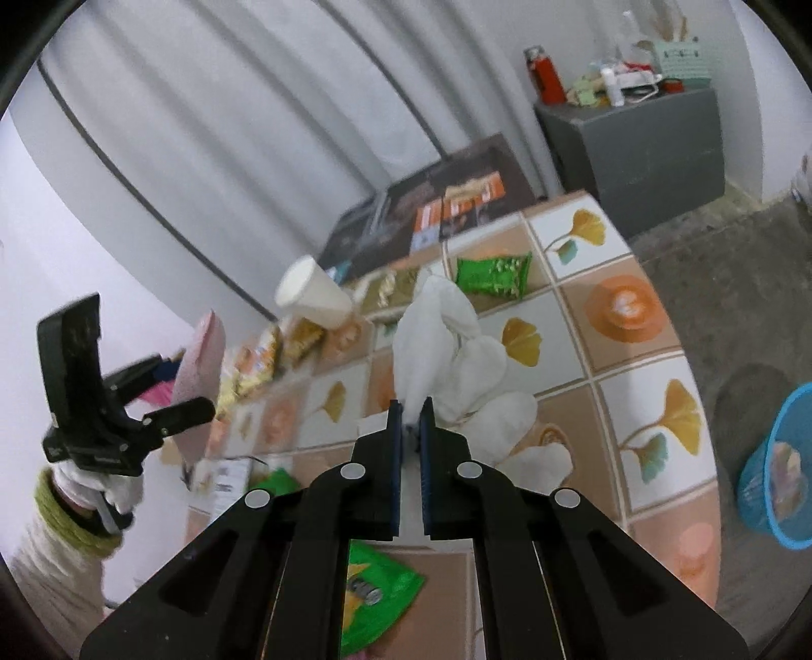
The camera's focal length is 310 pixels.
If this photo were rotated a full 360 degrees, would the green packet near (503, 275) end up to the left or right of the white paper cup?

right

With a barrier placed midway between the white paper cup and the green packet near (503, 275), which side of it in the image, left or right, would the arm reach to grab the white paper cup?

left

